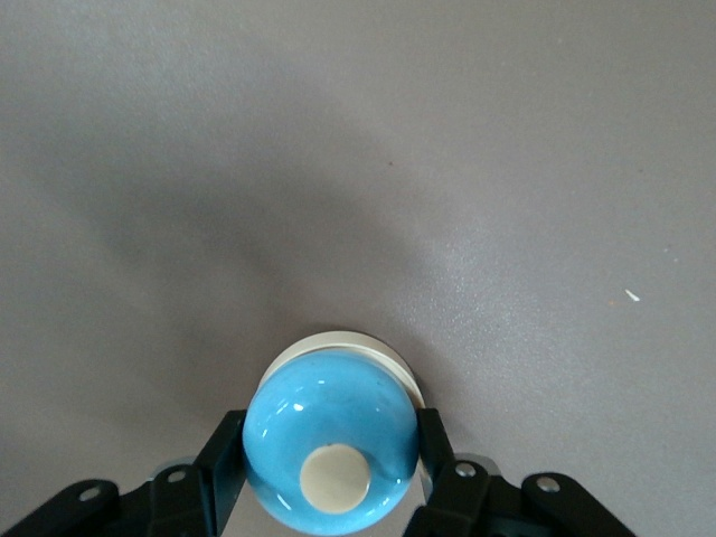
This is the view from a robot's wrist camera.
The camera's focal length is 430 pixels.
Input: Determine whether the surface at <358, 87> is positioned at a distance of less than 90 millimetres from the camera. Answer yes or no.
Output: no
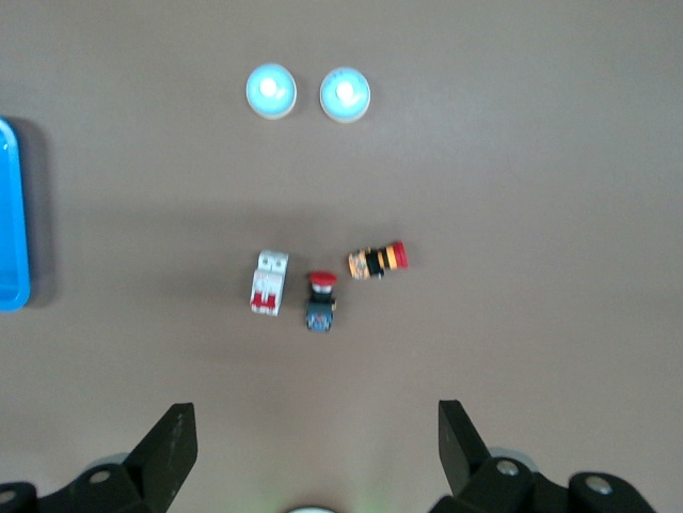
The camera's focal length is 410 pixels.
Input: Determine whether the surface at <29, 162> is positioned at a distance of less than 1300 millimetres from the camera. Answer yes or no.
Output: yes
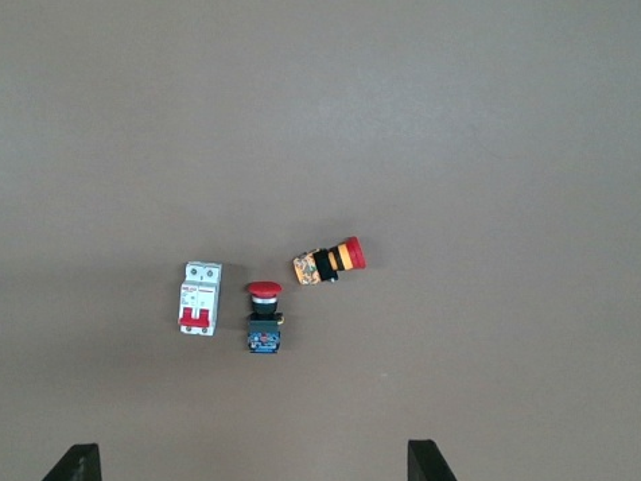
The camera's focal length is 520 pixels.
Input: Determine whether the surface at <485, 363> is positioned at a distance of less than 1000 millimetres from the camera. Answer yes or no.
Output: yes
